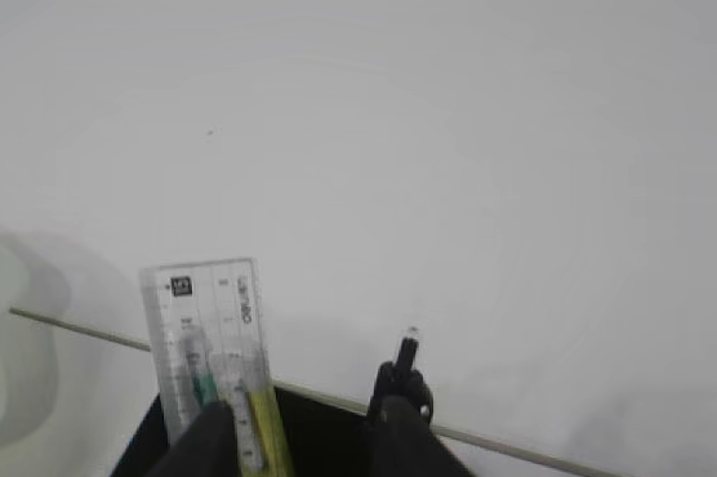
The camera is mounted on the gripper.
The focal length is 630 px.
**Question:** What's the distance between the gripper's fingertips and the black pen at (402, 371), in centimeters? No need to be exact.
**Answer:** 4 cm

